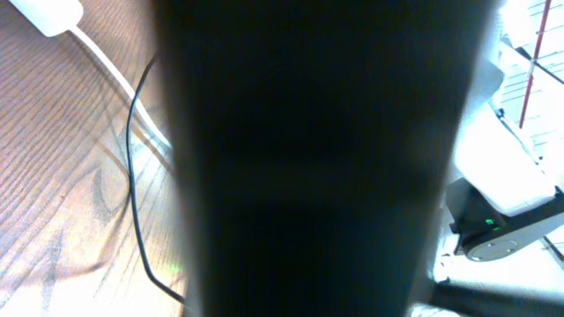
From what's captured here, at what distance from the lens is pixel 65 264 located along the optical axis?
10.14 inches

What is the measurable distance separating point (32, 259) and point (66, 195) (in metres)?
0.064

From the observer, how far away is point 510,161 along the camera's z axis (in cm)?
25.9

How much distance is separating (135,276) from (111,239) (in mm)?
52

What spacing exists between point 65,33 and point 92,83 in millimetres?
61

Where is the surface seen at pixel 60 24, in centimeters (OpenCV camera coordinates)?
(-24.1, -14.5, 30.5)

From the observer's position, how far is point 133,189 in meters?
0.359

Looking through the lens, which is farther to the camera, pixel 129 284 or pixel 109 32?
pixel 109 32

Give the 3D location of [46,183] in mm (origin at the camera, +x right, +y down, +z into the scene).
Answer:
(-221, 23, 262)

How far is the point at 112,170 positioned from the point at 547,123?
3.727 m

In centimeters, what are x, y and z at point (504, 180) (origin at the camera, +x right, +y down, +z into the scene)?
(21.2, 2.1, 27.3)

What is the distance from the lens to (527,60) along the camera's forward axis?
2528 millimetres

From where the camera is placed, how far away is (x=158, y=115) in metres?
0.450

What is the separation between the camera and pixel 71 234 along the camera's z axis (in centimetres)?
27.0

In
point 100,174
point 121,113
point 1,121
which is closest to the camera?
point 1,121

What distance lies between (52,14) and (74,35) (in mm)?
47

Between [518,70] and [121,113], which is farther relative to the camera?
[518,70]

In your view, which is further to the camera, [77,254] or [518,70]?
[518,70]

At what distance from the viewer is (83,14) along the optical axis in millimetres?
363

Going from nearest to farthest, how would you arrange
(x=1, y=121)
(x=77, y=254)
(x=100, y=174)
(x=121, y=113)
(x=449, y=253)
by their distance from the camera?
(x=1, y=121) → (x=77, y=254) → (x=100, y=174) → (x=449, y=253) → (x=121, y=113)

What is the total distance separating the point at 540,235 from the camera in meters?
0.315

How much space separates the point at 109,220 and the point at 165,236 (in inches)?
3.54

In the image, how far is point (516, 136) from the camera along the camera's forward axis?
0.834 feet
